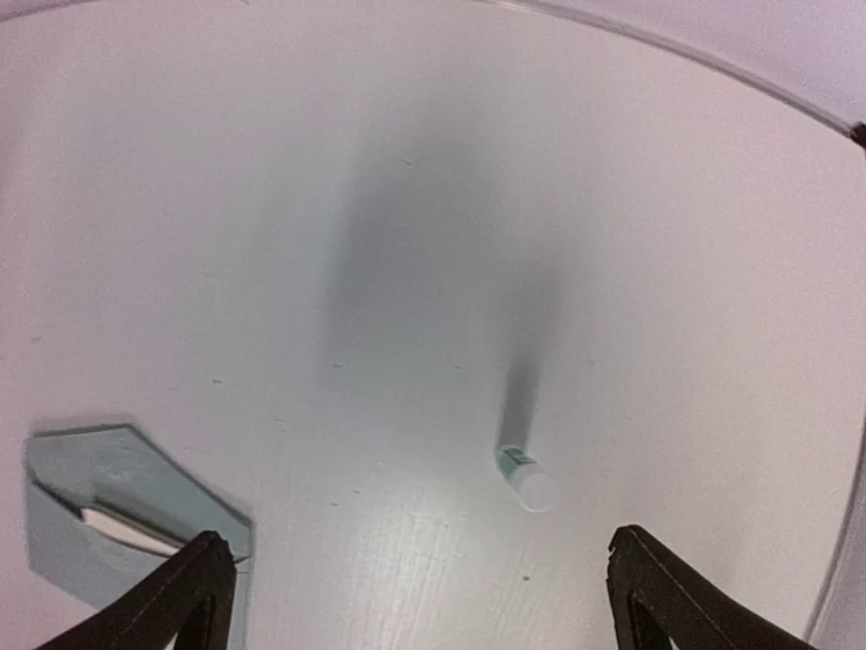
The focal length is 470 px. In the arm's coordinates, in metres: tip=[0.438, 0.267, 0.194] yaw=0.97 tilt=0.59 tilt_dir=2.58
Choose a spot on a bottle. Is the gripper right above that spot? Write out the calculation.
Bottle: at (527, 477)
Where the gripper would land: (430, 447)
Offset right in the picture ≈ 0.048 m
Offset up in the picture ≈ -0.007 m
Picture right, in the arm's axes = (cos(yaw), sin(yaw)) = (cos(0.97), sin(0.97)) = (0.565, 0.825)
Picture up, in the arm's axes = (-sin(yaw), cos(yaw)) = (-0.825, 0.565)
Move = offset right × picture right + offset up × picture up = 0.048 × (0.565, 0.825) + (-0.007) × (-0.825, 0.565) = (0.033, 0.036) m
Goal = tip + move = (0.438, 0.267) + (0.033, 0.036) = (0.471, 0.303) m
Length of the move = √(0.033² + 0.036²) = 0.049 m
Lined up (within 0.02 m)? 0.049 ≥ 0.02, so no
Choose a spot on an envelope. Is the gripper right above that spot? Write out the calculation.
Envelope: at (81, 480)
Where the gripper would land: (430, 447)
Offset right in the picture ≈ -0.275 m
Offset up in the picture ≈ -0.039 m
Picture right, in the arm's axes = (cos(yaw), sin(yaw)) = (cos(0.97), sin(0.97)) = (0.565, 0.825)
Picture up, in the arm's axes = (-sin(yaw), cos(yaw)) = (-0.825, 0.565)
Move = offset right × picture right + offset up × picture up = -0.275 × (0.565, 0.825) + (-0.039) × (-0.825, 0.565) = (-0.123, -0.249) m
Goal = tip + move = (0.438, 0.267) + (-0.123, -0.249) = (0.315, 0.018) m
Length of the move = √((-0.123)² + (-0.249)²) = 0.278 m
Lined up (within 0.02 m)? 0.278 ≥ 0.02, so no
